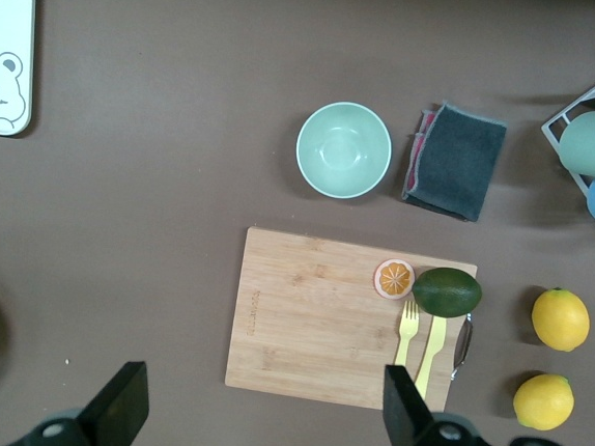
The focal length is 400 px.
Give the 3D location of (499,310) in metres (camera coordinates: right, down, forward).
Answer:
(0.297, 0.129, 0.588)

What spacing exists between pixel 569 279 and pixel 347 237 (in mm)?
333

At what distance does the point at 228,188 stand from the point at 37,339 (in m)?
0.369

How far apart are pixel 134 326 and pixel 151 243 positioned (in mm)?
129

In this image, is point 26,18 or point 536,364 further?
point 536,364

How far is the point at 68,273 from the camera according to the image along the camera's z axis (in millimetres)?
582

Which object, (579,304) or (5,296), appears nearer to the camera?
(579,304)

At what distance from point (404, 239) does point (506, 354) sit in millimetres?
236

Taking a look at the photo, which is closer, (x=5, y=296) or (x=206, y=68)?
(x=206, y=68)

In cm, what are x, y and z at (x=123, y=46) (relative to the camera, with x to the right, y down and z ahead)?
(-23.8, -24.2, 54.6)

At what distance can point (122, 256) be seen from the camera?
57.9 cm

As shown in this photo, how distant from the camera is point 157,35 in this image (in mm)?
545

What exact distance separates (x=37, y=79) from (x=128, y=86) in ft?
0.413

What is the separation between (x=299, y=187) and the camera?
0.568 meters

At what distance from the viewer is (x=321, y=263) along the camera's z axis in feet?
1.853

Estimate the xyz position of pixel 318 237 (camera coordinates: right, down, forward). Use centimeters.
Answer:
(3.0, 2.0, 57.5)

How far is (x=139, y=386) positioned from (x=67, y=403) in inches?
23.20

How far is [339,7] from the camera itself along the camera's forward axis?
54.2cm

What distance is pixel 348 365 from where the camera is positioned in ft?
1.913

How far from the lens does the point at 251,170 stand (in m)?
0.565

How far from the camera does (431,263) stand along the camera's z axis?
0.565 metres
